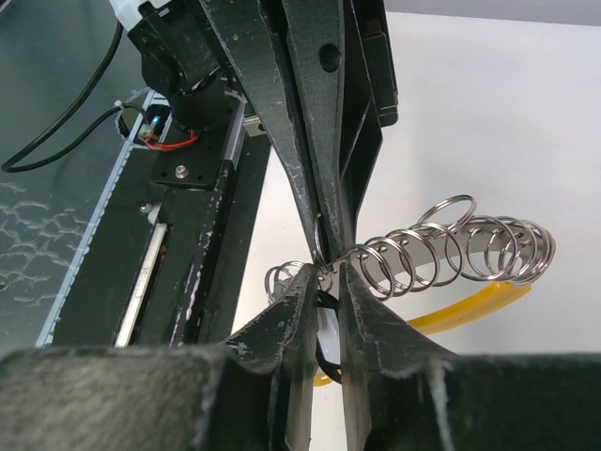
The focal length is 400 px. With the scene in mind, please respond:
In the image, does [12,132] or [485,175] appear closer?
[485,175]

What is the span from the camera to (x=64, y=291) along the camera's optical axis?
397 millimetres

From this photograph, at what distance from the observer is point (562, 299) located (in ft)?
1.176

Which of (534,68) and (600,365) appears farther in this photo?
(534,68)

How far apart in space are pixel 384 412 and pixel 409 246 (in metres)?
0.104

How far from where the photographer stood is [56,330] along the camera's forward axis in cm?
37.7

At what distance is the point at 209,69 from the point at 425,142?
24.7 centimetres

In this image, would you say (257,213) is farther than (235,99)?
No

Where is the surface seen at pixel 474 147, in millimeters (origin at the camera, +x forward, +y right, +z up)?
(452, 202, 91)

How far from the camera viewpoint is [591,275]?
368 mm

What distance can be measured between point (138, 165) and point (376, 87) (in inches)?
13.95

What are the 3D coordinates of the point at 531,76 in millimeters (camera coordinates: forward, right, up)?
(500, 300, 194)

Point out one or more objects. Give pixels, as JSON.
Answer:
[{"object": "rings", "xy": [456, 249]}]

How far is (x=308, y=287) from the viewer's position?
0.116 m

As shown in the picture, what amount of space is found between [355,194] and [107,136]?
41.0cm

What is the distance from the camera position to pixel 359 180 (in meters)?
0.183

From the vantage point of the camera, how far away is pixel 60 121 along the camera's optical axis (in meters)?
0.485

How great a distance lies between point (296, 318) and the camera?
0.093 metres
